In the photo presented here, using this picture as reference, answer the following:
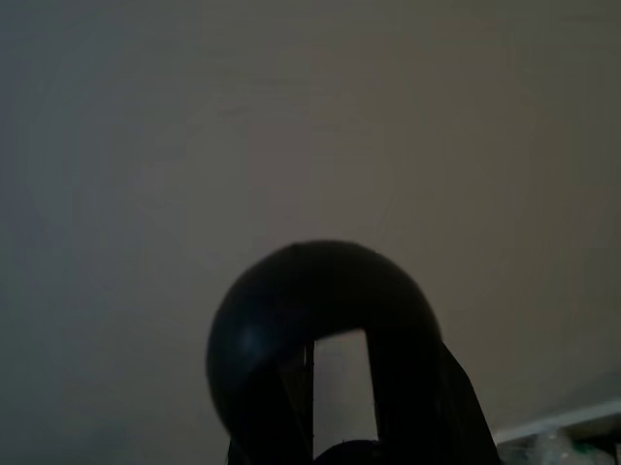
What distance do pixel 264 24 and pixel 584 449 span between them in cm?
59.2

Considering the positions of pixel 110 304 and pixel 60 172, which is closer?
pixel 60 172

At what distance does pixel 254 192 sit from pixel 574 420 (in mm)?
471

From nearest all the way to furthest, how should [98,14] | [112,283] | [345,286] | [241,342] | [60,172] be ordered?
[241,342]
[345,286]
[98,14]
[60,172]
[112,283]

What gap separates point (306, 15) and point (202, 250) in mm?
170

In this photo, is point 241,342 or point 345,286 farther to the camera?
point 345,286

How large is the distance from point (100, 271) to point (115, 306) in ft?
0.128

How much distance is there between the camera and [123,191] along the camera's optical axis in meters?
0.254

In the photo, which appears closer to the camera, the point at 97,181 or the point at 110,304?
the point at 97,181

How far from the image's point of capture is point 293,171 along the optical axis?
0.248 m

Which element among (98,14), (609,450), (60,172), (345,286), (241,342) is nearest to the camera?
(241,342)

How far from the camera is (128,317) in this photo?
32.9 cm

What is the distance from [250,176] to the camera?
0.820 ft

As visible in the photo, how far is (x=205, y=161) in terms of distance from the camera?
242 millimetres

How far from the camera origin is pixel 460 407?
0.241ft

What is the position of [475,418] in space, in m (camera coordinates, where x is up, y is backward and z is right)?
(-0.036, -0.074, 0.032)

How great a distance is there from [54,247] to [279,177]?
0.568ft

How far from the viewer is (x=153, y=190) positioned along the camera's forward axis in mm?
254

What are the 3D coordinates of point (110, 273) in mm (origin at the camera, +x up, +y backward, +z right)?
(-35, -299, -150)

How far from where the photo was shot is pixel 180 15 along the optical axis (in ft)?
0.629

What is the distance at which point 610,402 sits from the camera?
434mm

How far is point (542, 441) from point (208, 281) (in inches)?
18.22

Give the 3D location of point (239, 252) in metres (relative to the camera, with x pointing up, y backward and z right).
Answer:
(-0.018, -0.287, -0.050)
